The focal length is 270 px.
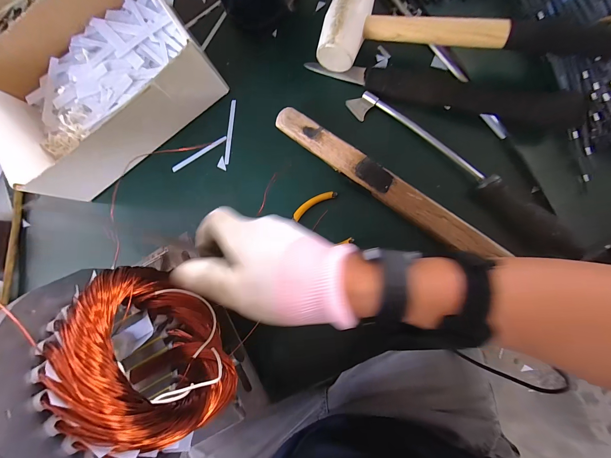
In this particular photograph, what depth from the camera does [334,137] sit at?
285mm

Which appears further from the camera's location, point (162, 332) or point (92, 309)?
point (162, 332)

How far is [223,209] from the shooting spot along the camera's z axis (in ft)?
0.754

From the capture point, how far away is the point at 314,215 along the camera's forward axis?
0.997 feet

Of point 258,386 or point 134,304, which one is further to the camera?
point 258,386

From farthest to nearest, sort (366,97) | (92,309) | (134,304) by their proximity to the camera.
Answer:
(366,97) > (134,304) > (92,309)

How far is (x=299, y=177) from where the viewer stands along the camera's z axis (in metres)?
0.311

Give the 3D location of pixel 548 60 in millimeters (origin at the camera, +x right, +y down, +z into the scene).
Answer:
(232, -161, 259)

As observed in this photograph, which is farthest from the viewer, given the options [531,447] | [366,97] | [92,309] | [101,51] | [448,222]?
[531,447]

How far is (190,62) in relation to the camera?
27.2 centimetres

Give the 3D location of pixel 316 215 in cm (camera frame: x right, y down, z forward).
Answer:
(1.2, -1.5, 30.4)

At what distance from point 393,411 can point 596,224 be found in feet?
1.096

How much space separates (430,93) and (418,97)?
1.3cm

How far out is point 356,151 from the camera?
0.917 ft

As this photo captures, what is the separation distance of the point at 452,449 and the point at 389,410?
0.272ft

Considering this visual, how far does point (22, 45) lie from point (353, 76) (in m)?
0.395

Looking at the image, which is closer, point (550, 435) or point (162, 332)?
point (162, 332)

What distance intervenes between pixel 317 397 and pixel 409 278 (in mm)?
401

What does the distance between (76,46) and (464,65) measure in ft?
1.492

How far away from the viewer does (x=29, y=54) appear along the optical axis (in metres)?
0.331

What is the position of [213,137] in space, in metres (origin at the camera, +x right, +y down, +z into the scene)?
(-0.114, -0.113, 0.335)

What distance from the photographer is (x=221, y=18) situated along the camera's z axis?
0.347m

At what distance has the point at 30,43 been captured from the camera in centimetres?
32.5
